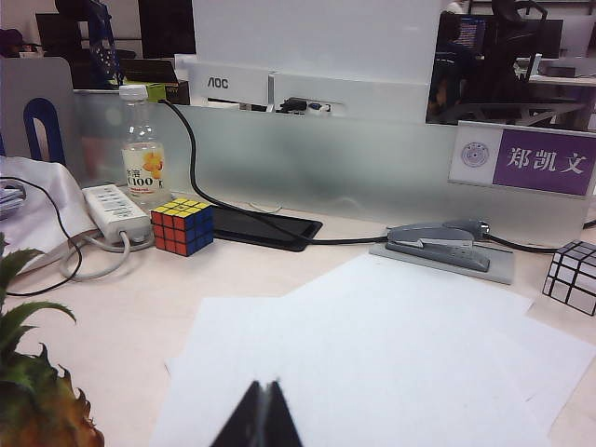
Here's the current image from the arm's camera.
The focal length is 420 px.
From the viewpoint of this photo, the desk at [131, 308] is 0.468 metres away.
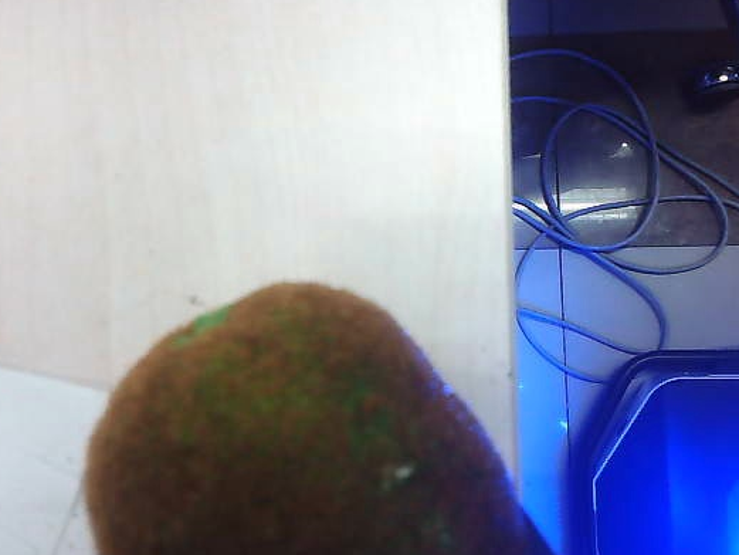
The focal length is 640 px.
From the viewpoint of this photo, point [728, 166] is 0.834 metres away.
